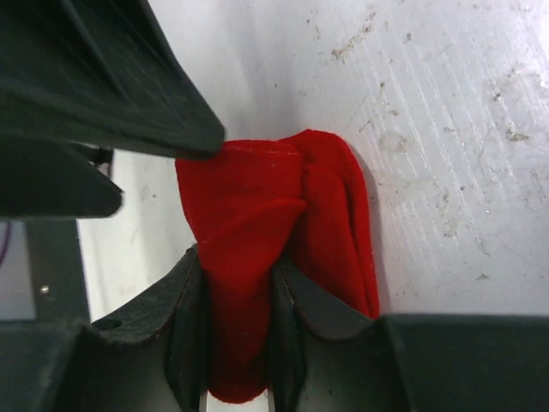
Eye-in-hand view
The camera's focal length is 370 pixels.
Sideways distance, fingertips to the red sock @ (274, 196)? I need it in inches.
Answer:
Right by 0.5 inches
